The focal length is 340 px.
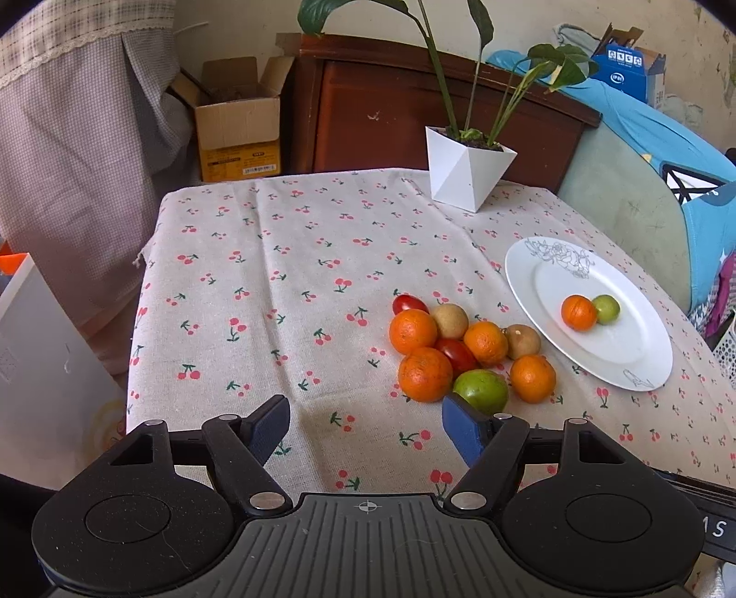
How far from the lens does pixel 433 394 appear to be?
7.26 inches

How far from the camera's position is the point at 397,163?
0.42 meters

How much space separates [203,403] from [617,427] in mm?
277

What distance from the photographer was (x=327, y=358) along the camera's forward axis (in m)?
0.20

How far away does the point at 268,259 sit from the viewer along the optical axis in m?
0.26

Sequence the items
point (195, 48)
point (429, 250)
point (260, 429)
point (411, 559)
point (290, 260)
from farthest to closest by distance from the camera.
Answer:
point (195, 48) > point (429, 250) > point (290, 260) > point (260, 429) > point (411, 559)

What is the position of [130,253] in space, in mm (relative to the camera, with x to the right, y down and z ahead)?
(-333, -90, 388)

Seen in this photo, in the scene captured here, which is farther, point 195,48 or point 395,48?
point 195,48

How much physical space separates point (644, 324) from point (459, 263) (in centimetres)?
21.6

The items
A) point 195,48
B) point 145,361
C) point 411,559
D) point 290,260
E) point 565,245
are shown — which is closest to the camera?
point 411,559

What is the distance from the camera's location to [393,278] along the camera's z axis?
271mm

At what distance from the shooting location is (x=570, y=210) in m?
0.47

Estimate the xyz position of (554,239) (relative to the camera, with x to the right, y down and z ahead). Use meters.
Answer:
(0.208, -0.089, 0.343)

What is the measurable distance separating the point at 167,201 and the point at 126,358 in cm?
29.2

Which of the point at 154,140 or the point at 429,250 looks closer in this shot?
the point at 429,250

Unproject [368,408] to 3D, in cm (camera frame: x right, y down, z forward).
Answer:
(-0.1, 5.0, 18.7)

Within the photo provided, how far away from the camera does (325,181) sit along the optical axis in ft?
1.24

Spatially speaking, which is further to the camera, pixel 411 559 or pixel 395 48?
pixel 395 48

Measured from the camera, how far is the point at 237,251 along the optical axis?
263 millimetres

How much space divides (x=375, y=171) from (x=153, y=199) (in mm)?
297

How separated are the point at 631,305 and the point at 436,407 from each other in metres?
0.28

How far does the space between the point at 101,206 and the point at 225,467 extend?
439 millimetres

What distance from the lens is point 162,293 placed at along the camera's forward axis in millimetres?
214
